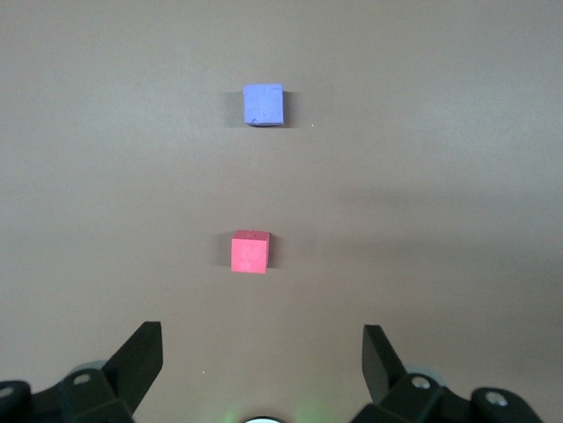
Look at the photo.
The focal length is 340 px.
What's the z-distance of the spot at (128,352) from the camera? Somewhere near 12.5 cm.
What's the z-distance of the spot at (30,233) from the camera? Somewhere near 64.2 cm.
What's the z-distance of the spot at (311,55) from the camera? Somewhere near 57.4 cm.
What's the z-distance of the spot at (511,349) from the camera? Somewhere near 66.5 cm.
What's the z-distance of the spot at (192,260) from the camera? Somewhere near 64.6 cm.
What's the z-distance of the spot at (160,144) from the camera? Somewhere near 60.6 cm.
